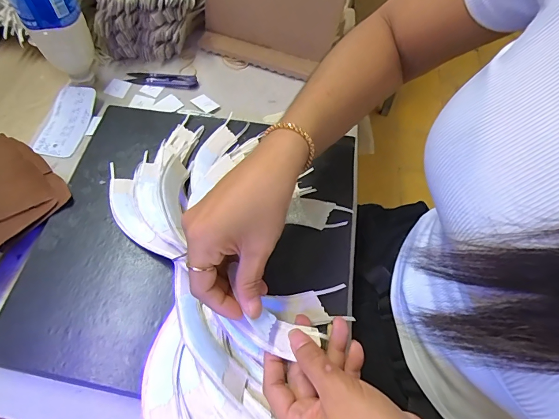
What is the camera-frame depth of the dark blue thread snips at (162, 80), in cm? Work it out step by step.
Opposite edges: (126, 78), (198, 83)
Physical span across the view ≈ 9.9 cm
Apparent span = √((198 − 126)² + (83 − 78)²) = 72 px
Focal length ≈ 350 px
Distance = focal length × physical span ÷ apparent span = 350 × 9.9 ÷ 72 = 48.1 cm
